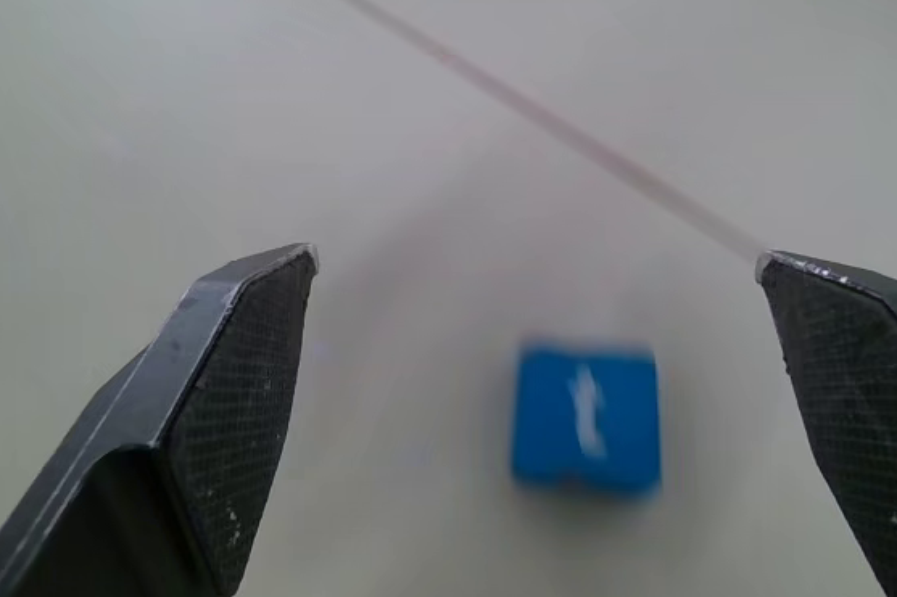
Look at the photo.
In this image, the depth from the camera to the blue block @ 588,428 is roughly 12 centimetres.
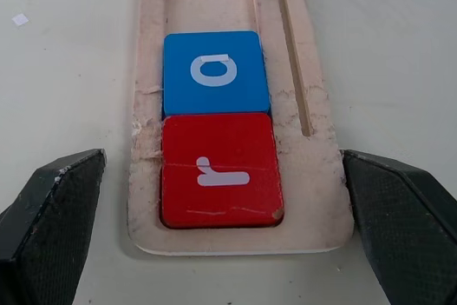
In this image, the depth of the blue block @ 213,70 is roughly 11 centimetres.
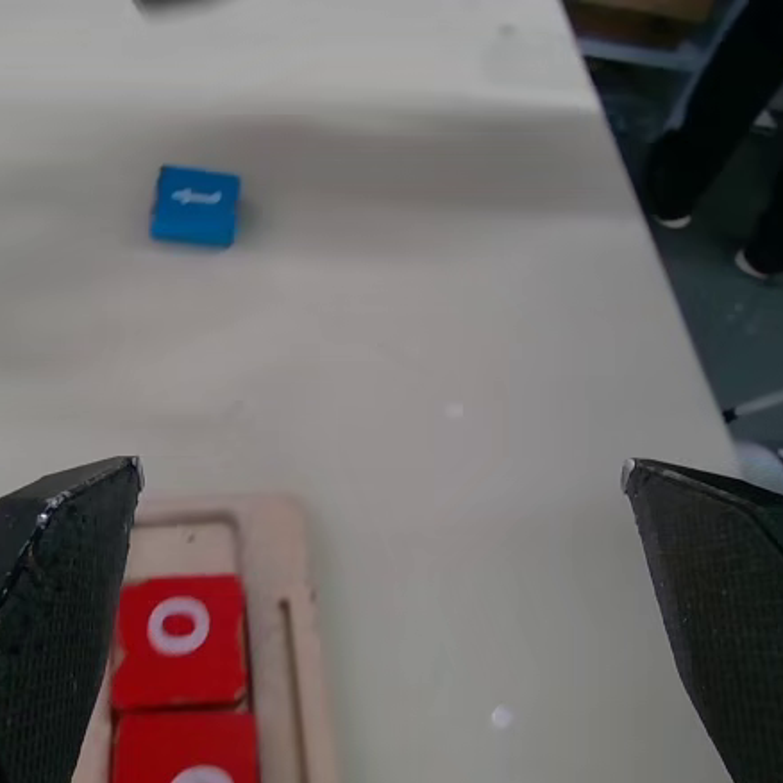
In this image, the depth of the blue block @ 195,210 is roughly 25 centimetres.
